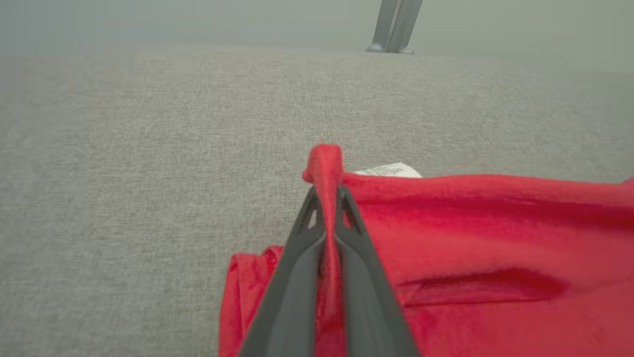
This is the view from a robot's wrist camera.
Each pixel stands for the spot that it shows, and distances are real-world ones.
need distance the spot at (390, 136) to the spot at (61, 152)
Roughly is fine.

8 inches

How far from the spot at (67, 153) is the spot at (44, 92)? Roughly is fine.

3 inches

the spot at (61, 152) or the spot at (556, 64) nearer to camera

the spot at (61, 152)

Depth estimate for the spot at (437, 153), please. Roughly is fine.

7 inches

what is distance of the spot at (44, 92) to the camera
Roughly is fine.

8 inches

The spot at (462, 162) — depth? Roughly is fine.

7 inches

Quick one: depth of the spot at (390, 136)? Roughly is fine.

8 inches

